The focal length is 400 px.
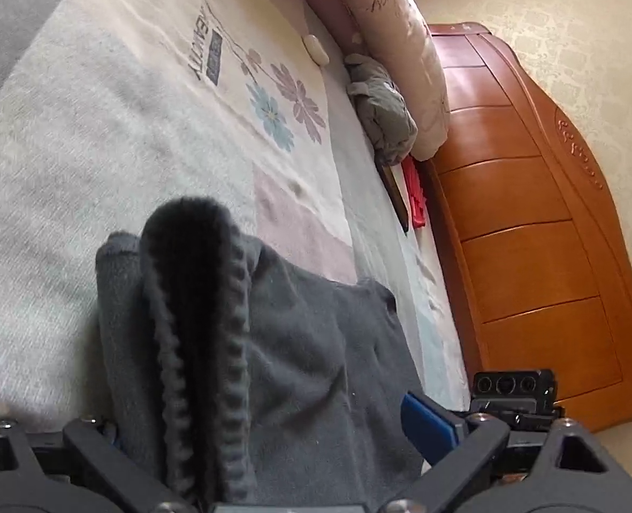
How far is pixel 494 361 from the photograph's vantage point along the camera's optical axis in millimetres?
975

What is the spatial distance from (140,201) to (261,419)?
0.11m

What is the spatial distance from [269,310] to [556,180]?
1309 mm

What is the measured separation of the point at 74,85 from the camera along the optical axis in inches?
5.47

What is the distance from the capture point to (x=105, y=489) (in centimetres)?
6.2

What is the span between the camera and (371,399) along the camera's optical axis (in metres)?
0.28

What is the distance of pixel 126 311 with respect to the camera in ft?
0.31

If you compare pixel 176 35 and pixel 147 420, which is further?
pixel 176 35

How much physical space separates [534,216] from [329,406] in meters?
1.14

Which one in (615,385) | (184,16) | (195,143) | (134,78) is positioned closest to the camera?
(134,78)

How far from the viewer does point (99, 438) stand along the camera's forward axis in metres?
0.08

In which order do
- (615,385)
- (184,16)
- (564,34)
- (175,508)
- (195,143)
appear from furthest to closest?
(564,34) > (615,385) > (184,16) > (195,143) > (175,508)

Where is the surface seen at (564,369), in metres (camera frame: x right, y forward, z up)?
(0.677, 0.892, -0.280)

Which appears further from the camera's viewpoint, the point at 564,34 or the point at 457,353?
the point at 564,34

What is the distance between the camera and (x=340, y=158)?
19.56 inches

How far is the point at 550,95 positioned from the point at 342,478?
1722 millimetres

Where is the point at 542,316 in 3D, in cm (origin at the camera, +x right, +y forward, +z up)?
(63.4, 97.2, -15.0)

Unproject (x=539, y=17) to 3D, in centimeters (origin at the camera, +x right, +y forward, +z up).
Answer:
(113.7, 151.8, 123.8)

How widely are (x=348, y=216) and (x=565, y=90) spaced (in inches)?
60.22

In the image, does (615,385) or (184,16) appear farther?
(615,385)

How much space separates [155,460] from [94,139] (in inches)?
5.07

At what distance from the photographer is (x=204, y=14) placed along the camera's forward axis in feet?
0.93

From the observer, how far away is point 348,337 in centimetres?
27.1
